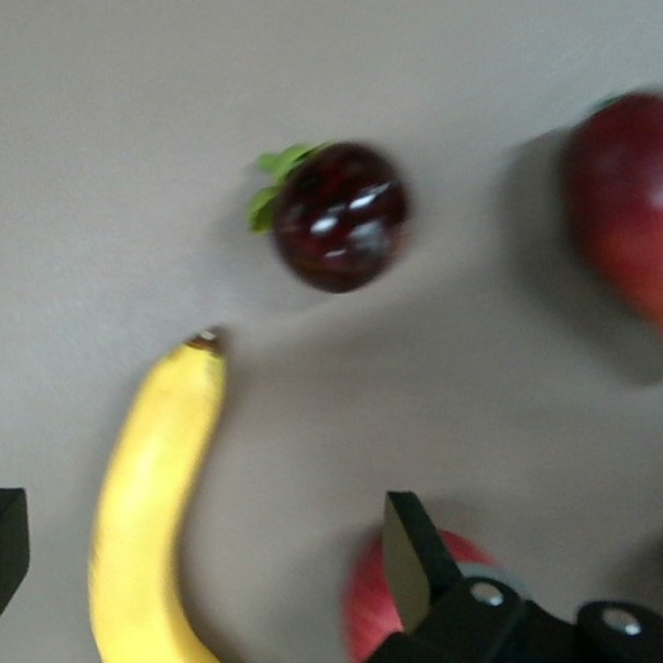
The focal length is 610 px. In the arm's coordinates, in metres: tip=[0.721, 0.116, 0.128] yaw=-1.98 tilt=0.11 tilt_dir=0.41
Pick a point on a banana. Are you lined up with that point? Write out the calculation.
Banana: pixel (139, 623)
Spot straight below the gripper: (244, 420)
Error right in the image ≈ -0.044 m
Error up in the image ≈ -0.079 m
Image right, in the arm's axes = (cos(yaw), sin(yaw)) = (cos(-1.98), sin(-1.98)) = (-0.398, -0.917)
Image up, in the arm's axes = (-sin(yaw), cos(yaw)) = (0.917, -0.398)
Move = error right × image right + error up × image up = -0.044 × (-0.398, -0.917) + (-0.079) × (0.917, -0.398) = (-0.055, 0.072) m
Goal = tip + move = (0.721, 0.116) + (-0.055, 0.072) = (0.666, 0.188) m
Distance to move = √((-0.055)² + 0.072²) = 0.091 m
Lined up (within 0.02 m)? 0.091 ≥ 0.02, so no
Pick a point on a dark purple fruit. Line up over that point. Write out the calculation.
Dark purple fruit: pixel (341, 205)
Spot straight below the gripper: (244, 420)
Error right in the image ≈ 0.044 m
Error up in the image ≈ 0.095 m
Image right, in the arm's axes = (cos(yaw), sin(yaw)) = (cos(-1.98), sin(-1.98)) = (-0.398, -0.917)
Image up, in the arm's axes = (-sin(yaw), cos(yaw)) = (0.917, -0.398)
Move = error right × image right + error up × image up = 0.044 × (-0.398, -0.917) + 0.095 × (0.917, -0.398) = (0.070, -0.078) m
Goal = tip + move = (0.721, 0.116) + (0.070, -0.078) = (0.791, 0.038) m
Distance to move = √(0.070² + (-0.078)²) = 0.105 m
Lined up before the move (within 0.02 m)? 0.105 ≥ 0.02, so no
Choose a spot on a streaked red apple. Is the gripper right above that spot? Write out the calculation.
Streaked red apple: pixel (651, 169)
Spot straight below the gripper: (244, 420)
Error right in the image ≈ 0.156 m
Error up in the image ≈ 0.105 m
Image right, in the arm's axes = (cos(yaw), sin(yaw)) = (cos(-1.98), sin(-1.98)) = (-0.398, -0.917)
Image up, in the arm's axes = (-sin(yaw), cos(yaw)) = (0.917, -0.398)
Move = error right × image right + error up × image up = 0.156 × (-0.398, -0.917) + 0.105 × (0.917, -0.398) = (0.034, -0.185) m
Goal = tip + move = (0.721, 0.116) + (0.034, -0.185) = (0.755, -0.069) m
Distance to move = √(0.034² + (-0.185)²) = 0.188 m
Lined up (within 0.02 m)? 0.188 ≥ 0.02, so no
